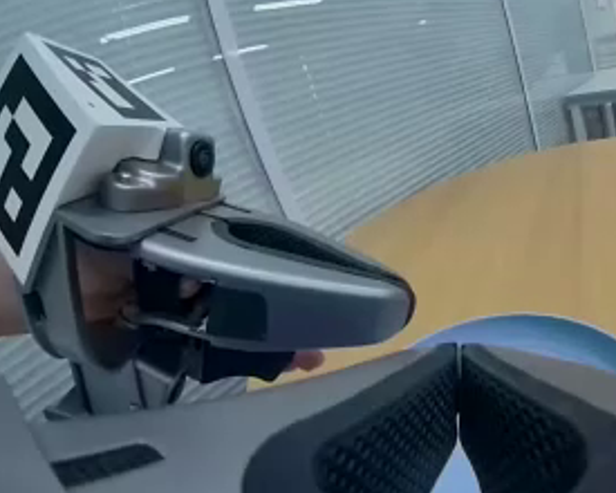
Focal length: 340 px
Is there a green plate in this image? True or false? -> false
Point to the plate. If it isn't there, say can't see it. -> 552,339
